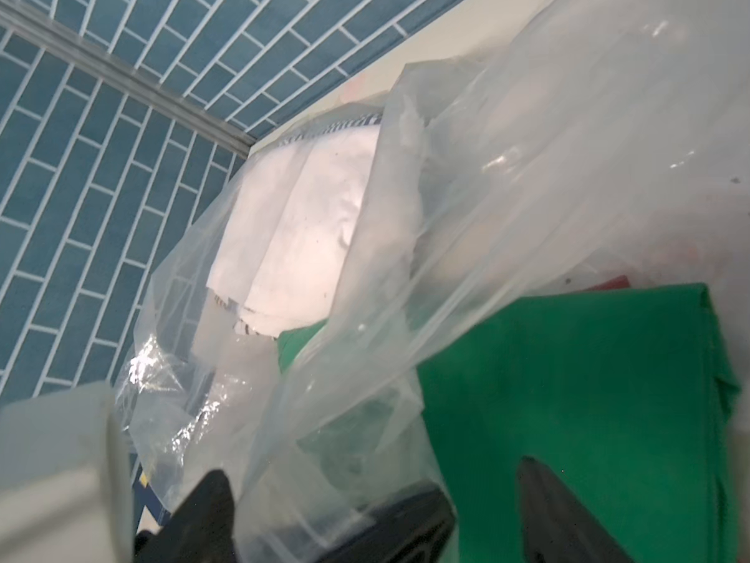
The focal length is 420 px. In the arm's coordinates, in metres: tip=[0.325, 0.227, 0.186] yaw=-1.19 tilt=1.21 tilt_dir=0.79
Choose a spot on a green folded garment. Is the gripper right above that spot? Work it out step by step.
Green folded garment: pixel (581, 405)
Where the gripper would land: (610, 502)
Offset right in the picture ≈ -0.003 m
Offset up in the picture ≈ 0.037 m
Picture right, in the arm's axes = (cos(yaw), sin(yaw)) = (cos(-1.19), sin(-1.19)) = (0.372, -0.928)
Picture up, in the arm's axes = (-sin(yaw), cos(yaw)) = (0.928, 0.372)
Move = offset right × picture right + offset up × picture up = -0.003 × (0.372, -0.928) + 0.037 × (0.928, 0.372) = (0.033, 0.017) m
Target = tip + move = (0.325, 0.227) + (0.033, 0.017) = (0.358, 0.244) m
Distance to move = √(0.033² + 0.017²) = 0.037 m
Lined up (within 0.02 m)? 0.037 ≥ 0.02, so no
